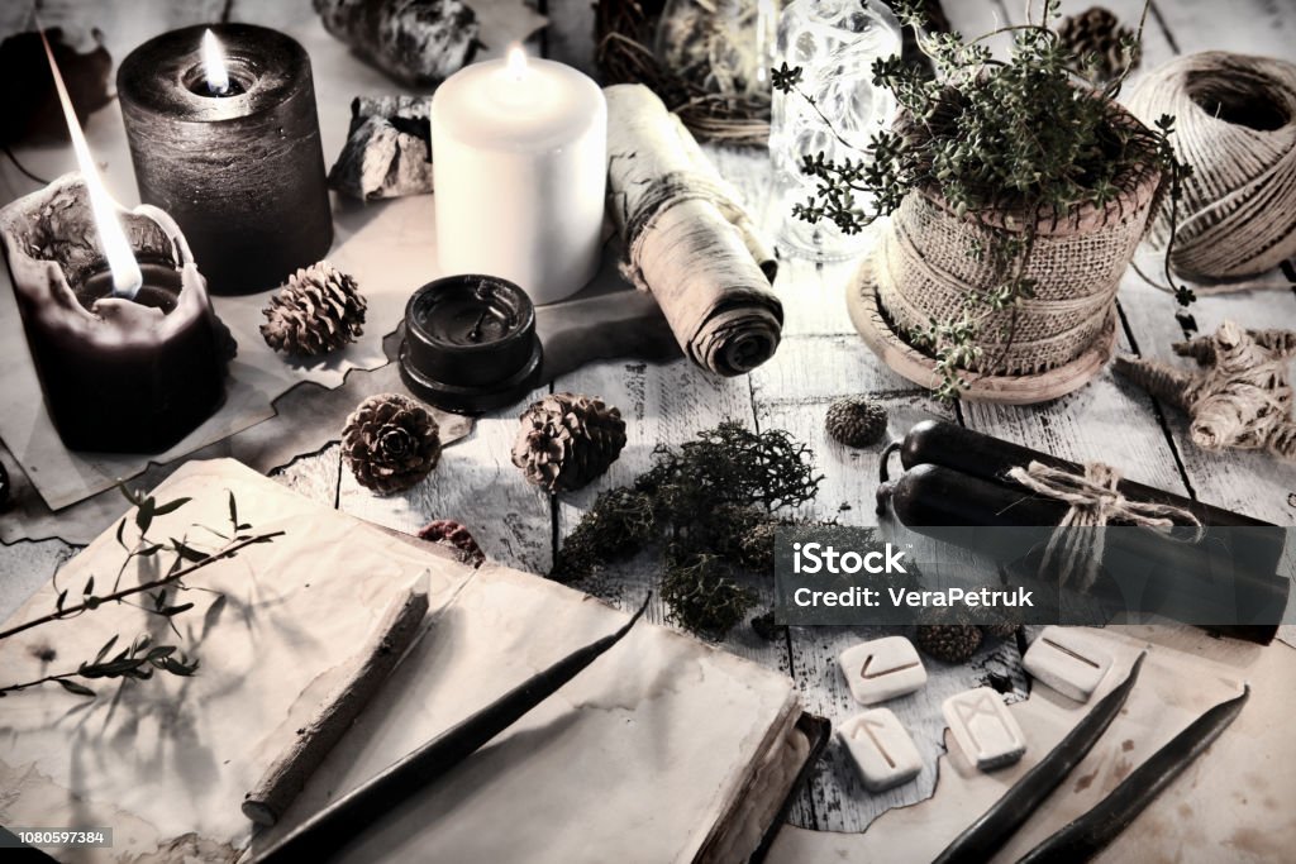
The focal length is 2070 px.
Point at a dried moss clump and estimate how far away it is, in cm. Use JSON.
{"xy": [697, 521], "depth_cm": 77.9}
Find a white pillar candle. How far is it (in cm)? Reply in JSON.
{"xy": [520, 172], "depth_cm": 82.9}
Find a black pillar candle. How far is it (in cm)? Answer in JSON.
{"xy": [230, 152], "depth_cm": 81.7}
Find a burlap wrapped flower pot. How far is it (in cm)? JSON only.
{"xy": [1018, 332], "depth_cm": 82.0}
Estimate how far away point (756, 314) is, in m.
0.82
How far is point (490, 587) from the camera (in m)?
0.72
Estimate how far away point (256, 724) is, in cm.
68.4
